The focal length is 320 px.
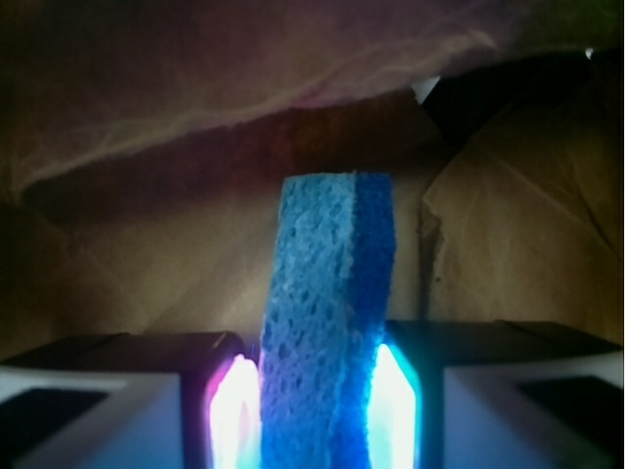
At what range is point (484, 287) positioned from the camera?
0.07 meters

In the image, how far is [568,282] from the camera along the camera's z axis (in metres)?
0.07

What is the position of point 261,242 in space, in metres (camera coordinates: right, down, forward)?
(-0.009, 0.001, 0.077)

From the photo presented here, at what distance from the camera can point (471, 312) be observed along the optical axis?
0.237 feet

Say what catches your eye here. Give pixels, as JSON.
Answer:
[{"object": "blue sponge", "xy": [326, 332]}]

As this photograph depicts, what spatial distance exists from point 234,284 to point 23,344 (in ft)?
0.17

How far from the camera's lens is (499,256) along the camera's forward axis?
2.96 inches

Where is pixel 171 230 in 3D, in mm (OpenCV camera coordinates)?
(-29, -2, 75)

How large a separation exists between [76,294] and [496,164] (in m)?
0.11

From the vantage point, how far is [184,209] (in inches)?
2.96

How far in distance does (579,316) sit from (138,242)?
0.11 meters

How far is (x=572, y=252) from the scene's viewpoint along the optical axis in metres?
0.07

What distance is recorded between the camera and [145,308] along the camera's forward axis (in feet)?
0.24

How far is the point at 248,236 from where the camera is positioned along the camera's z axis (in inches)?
3.02

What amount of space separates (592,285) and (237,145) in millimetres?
93
